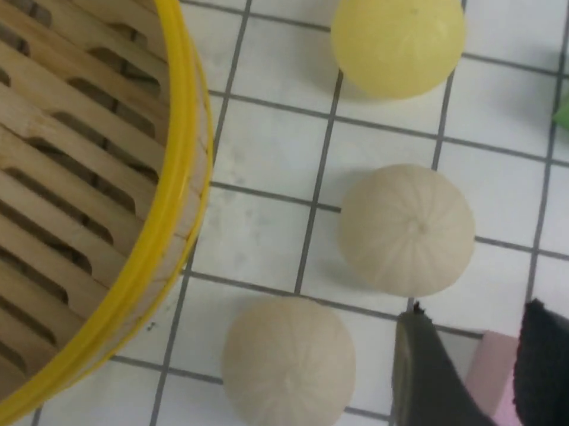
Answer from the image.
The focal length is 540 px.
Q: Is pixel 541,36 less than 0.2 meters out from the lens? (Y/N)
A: N.
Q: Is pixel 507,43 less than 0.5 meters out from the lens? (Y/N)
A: Y.
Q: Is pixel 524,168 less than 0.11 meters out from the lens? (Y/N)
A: N.
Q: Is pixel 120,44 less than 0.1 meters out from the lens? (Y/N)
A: N.
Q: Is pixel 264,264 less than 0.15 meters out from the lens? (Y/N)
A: N.
